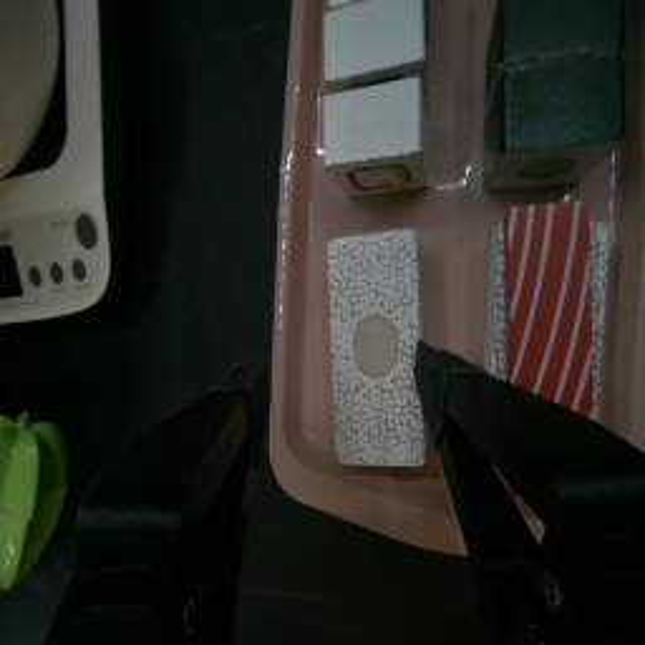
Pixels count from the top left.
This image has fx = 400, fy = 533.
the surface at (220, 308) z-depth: 226 millimetres
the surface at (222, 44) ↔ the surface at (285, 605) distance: 238 millimetres
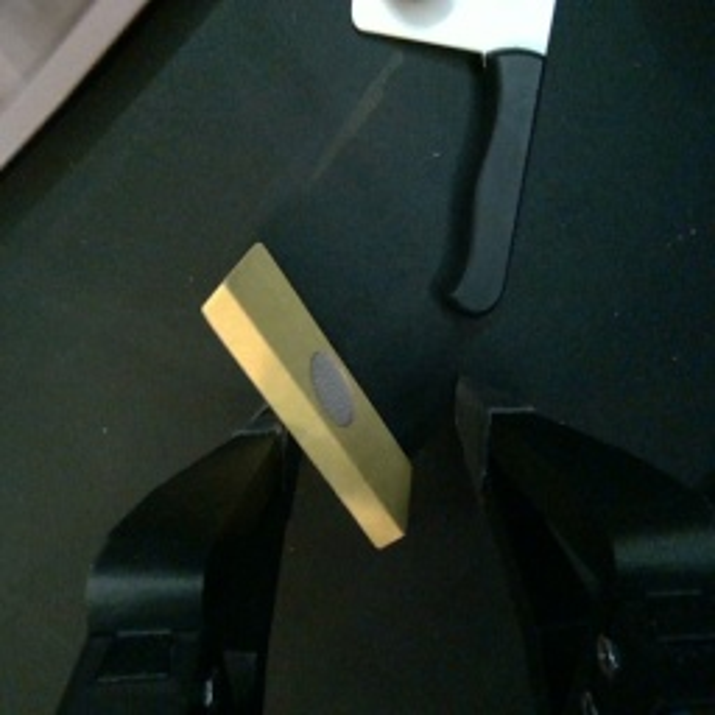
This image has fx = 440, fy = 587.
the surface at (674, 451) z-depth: 157 millimetres
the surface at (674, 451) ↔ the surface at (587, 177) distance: 82 millimetres
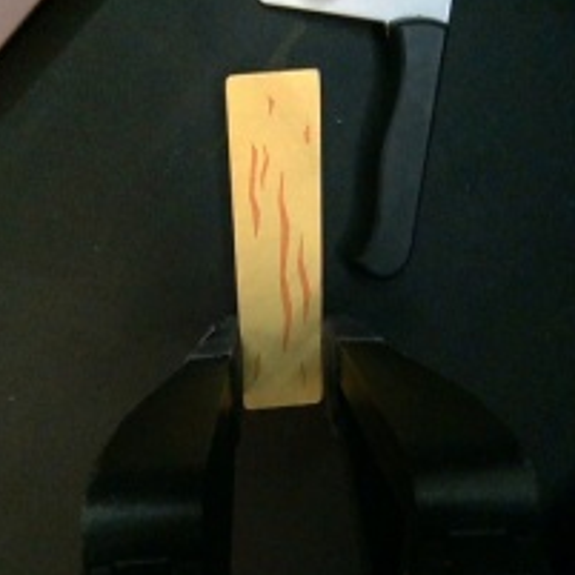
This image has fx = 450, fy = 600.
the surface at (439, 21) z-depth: 132 millimetres
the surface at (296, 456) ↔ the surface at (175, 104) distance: 98 millimetres
